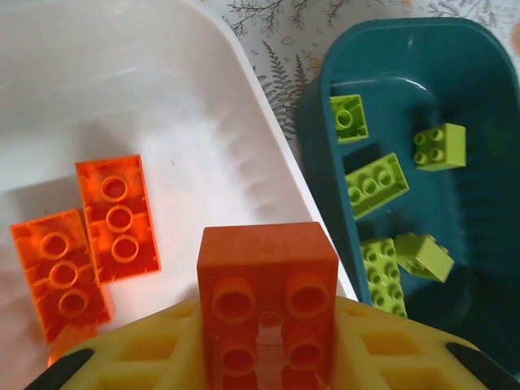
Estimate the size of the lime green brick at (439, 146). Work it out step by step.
Actual size ≈ 3.4 cm
Edge pixels: (439, 127), (440, 169)
Apparent size = √((440 − 439)² + (169 − 127)²) = 42 px
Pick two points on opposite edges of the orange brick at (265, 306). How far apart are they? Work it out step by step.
Actual size ≈ 3.1 cm
Edge pixels: (201, 306), (333, 306)
Apparent size = 333 − 201 = 132 px
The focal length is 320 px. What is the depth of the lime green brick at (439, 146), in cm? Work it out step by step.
Depth = focal length × actual size / apparent size = 320 × 3.4 / 42 = 25.9 cm
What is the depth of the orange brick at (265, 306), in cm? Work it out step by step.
Depth = focal length × actual size / apparent size = 320 × 3.1 / 132 = 7.5 cm
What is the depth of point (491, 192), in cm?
25.2
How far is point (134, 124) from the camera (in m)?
0.20
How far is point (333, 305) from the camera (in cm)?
7.4
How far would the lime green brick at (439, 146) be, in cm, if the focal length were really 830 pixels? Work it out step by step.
Depth = focal length × actual size / apparent size = 830 × 3.4 / 42 = 67.2 cm
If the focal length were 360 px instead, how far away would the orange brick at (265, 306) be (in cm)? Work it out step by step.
Depth = focal length × actual size / apparent size = 360 × 3.1 / 132 = 8.5 cm
